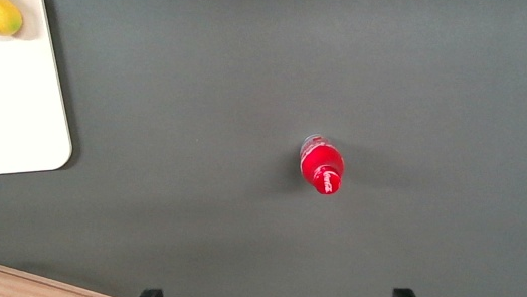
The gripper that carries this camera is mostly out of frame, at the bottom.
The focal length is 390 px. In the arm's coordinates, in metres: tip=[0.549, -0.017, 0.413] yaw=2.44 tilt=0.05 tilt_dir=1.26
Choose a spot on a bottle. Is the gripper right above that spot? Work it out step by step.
Bottle: at (321, 161)
Spot straight below the gripper: (287, 148)
Error right in the picture ~ 0.038 m
Error up in the picture ~ 0.007 m (as if seen from straight overhead; perspective puts the point's pixel below the landing spot)
Picture right, in the arm's axes = (cos(yaw), sin(yaw)) = (cos(2.44), sin(2.44)) = (-0.764, 0.645)
Picture up, in the arm's axes = (-sin(yaw), cos(yaw)) = (-0.645, -0.764)
Move = error right * picture right + error up * picture up = 0.038 * (-0.764, 0.645) + 0.007 * (-0.645, -0.764) = (-0.034, 0.019) m
New position = tip + move = (0.549, -0.017) + (-0.034, 0.019) = (0.515, 0.002) m
Length of the move = sqrt((-0.034)**2 + 0.019**2) = 0.039 m
Lined up (within 0.02 m)? 0.039 >= 0.02, so no
